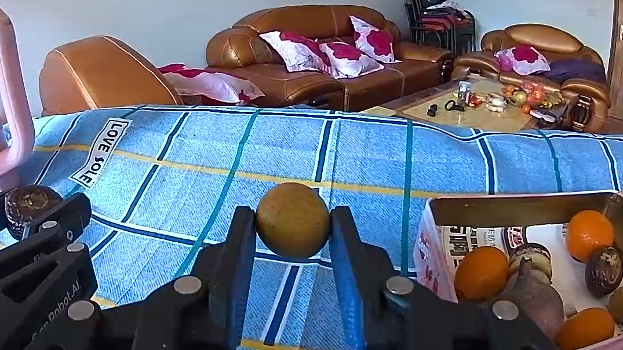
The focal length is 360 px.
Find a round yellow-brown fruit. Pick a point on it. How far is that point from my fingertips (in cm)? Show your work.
Where the fingertips would meet: pixel (291, 222), depth: about 12.9 cm
Round yellow-brown fruit: pixel (292, 218), depth: about 11.1 cm
Forward = object depth - fingertip depth = 11.1 - 12.9 = -1.8 cm
Right of the fingertips: about 0.0 cm
Down from the fingertips: about -0.7 cm
Distance = sqrt(forward^2 + right^2 + down^2) = sqrt((-1.8)^2 + 0.0^2 + (-0.7)^2) = 1.9 cm
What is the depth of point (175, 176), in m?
0.324
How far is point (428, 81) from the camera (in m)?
2.880
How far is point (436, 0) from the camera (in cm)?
353.8
